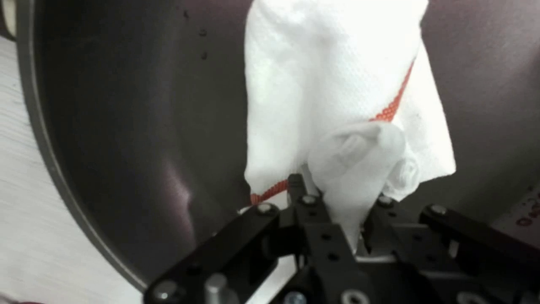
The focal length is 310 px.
Query: What distance separates the spot at pixel <435, 275> from the camera?
Result: 8.0 cm
Query: If I'm looking through this camera, how far away is the spot at pixel <381, 261>?
Result: 9.6 cm
Query: What is the distance between the camera and the spot at pixel <393, 115>?
Result: 14.3 cm
Query: Estimate the camera's range to the spot at pixel <74, 256>.
Result: 24.5 cm
Query: Could you estimate how far the spot at pixel <171, 212> is from the camera?
Result: 20.2 cm
Query: Can you tell how far the spot at pixel <361, 110> is from the camera?
Result: 13.6 cm
Query: The spot at pixel <401, 169> is less than 10 cm from camera, true? Yes or no?
Result: no
Query: How far is the spot at pixel <435, 275> to the spot at pixel <74, 256>?
Result: 26.2 cm
